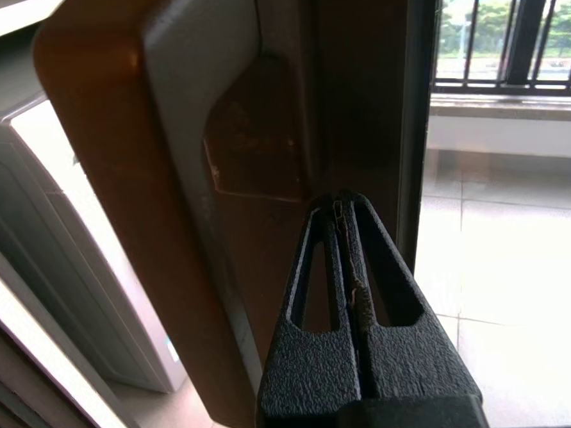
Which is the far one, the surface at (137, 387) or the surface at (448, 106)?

The surface at (448, 106).

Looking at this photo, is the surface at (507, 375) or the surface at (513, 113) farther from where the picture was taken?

The surface at (513, 113).

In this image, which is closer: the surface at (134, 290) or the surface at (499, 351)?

The surface at (134, 290).

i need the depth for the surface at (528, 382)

Approx. 1039 mm.

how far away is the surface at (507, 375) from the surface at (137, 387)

Approx. 988 mm.

